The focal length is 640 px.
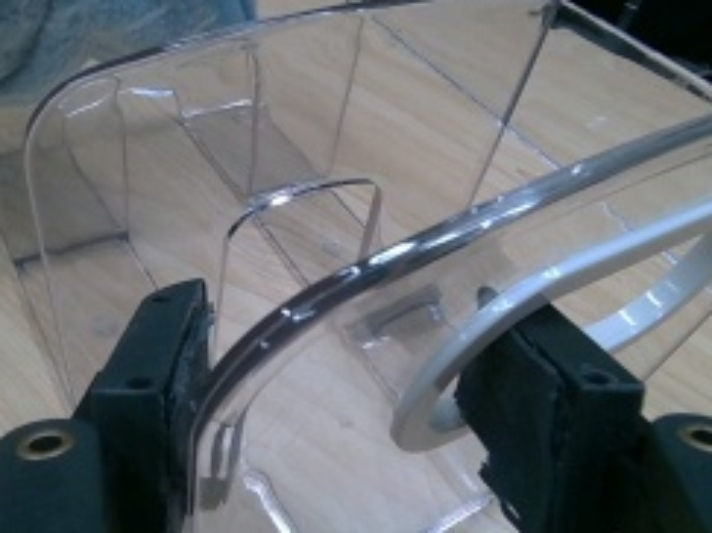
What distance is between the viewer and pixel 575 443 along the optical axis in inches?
2.93

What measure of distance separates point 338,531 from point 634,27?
7.311 ft

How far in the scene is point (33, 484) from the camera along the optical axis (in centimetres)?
5.7

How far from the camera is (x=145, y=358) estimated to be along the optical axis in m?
0.07

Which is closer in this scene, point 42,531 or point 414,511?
point 42,531

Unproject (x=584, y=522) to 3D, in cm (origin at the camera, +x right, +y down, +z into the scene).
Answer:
(2.7, 3.0, 7.8)

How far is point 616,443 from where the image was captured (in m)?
0.07

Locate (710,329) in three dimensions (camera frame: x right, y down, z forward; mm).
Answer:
(148, 27, 286)

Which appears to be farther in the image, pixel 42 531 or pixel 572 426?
pixel 572 426

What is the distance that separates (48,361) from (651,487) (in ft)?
0.63

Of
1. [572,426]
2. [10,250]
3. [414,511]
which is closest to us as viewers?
[572,426]

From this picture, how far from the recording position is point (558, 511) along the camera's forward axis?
77 mm

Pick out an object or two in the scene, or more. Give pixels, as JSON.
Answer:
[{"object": "curved end wall", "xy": [543, 197]}]

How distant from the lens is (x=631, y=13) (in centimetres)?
206.2

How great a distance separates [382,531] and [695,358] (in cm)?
15.8

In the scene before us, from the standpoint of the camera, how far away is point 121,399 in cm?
6.7

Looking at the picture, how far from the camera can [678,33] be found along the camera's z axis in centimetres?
200.9

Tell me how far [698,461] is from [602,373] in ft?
0.04
